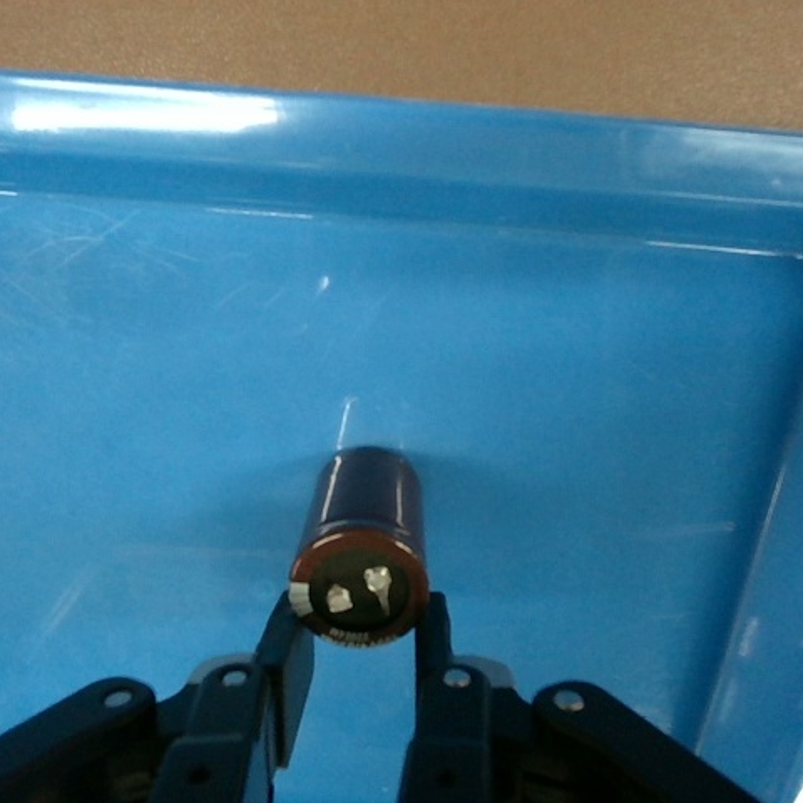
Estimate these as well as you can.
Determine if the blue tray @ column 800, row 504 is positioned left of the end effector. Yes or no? no
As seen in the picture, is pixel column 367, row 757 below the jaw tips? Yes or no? yes
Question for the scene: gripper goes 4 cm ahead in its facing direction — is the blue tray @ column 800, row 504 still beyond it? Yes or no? no
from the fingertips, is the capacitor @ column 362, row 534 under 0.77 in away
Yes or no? no
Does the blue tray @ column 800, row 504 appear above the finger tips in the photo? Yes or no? yes
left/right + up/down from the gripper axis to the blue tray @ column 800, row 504 right by 12.0 cm, up by 3.5 cm
